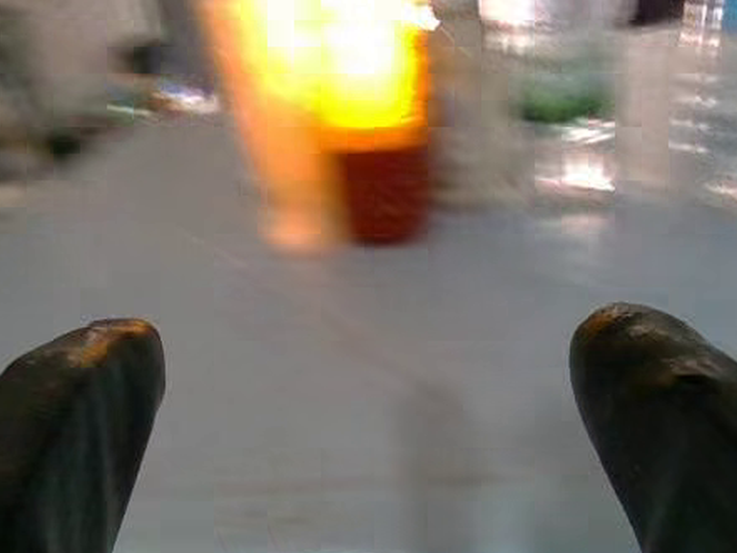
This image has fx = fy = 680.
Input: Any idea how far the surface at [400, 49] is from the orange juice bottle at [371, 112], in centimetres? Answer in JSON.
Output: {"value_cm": 3.6}
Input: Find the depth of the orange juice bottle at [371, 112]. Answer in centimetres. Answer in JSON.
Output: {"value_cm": 37.1}
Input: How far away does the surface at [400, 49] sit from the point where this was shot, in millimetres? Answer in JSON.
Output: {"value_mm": 367}
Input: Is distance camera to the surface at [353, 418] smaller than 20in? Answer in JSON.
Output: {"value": true}
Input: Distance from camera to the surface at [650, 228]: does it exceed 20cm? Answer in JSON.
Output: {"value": true}
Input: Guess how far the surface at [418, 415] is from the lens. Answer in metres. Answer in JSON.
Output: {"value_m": 0.253}
